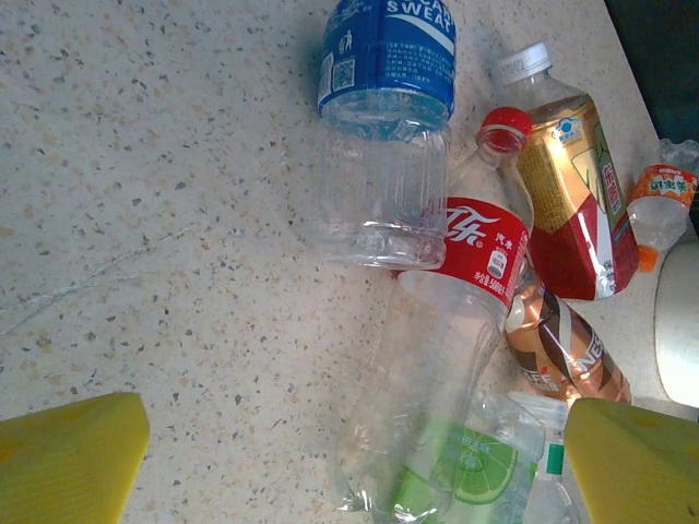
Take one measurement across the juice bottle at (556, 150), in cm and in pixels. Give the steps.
Real size ≈ 17.8 cm
Endpoints: (528, 47), (597, 299)
Size in pixels = √((597 - 528)² + (299 - 47)²) = 261 px
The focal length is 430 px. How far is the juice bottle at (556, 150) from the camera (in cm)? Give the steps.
Depth = focal length · real size / size in pixels = 430 · 17.8 / 261 = 29.3 cm
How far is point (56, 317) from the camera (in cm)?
14.8
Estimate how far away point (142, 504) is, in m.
0.164
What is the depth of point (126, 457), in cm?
8.7
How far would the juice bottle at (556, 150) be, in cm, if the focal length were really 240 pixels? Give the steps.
Depth = focal length · real size / size in pixels = 240 · 17.8 / 261 = 16.4 cm
